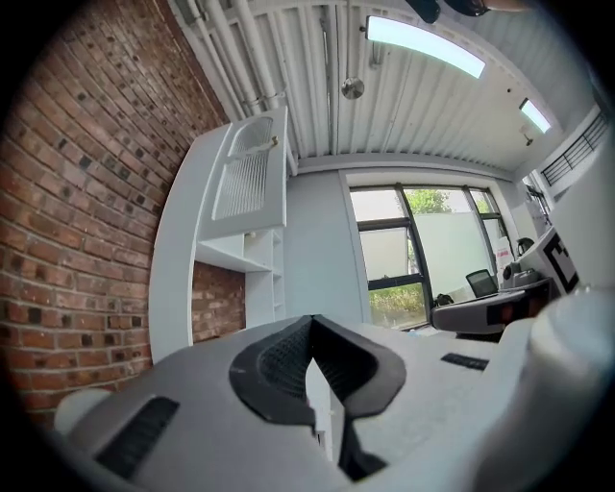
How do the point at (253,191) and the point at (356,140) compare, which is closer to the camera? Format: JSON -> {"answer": "point at (253,191)"}
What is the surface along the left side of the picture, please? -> It is a red brick wall.
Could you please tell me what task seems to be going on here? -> Possibly opening or closing a cabinet
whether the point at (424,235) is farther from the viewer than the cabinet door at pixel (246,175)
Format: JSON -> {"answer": true}
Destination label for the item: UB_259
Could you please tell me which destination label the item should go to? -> The item should go to the destination labelled UB_259.
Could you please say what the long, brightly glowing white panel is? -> It is a ceiling light.
